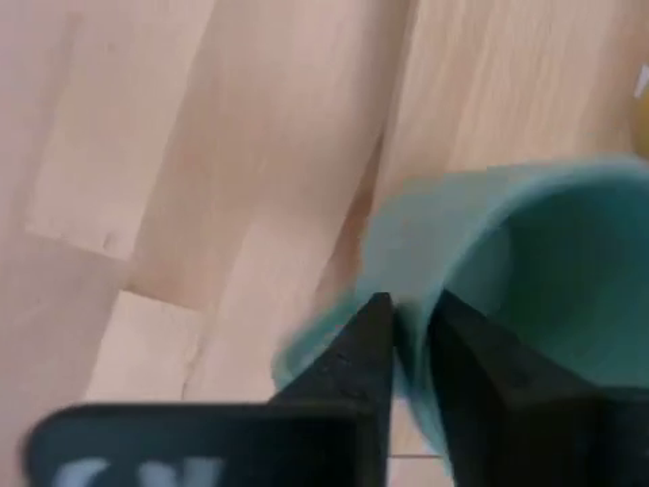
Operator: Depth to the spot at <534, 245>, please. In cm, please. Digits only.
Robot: 15
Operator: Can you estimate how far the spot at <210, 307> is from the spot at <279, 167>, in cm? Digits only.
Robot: 8
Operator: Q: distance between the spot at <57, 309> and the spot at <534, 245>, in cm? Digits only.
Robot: 22
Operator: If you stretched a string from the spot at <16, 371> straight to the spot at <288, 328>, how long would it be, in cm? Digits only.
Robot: 13
